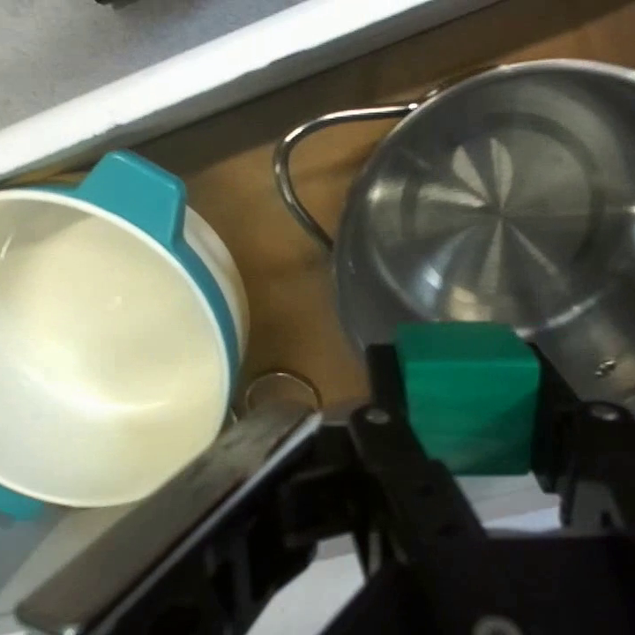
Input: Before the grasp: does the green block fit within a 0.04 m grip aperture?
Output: yes
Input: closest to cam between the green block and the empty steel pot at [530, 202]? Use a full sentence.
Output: From the camera's viewpoint, the closer of the green block and the empty steel pot at [530, 202] is the green block.
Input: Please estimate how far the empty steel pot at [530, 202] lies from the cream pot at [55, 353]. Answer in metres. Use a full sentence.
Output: The 3D distance between the empty steel pot at [530, 202] and the cream pot at [55, 353] comes to 0.219 m.
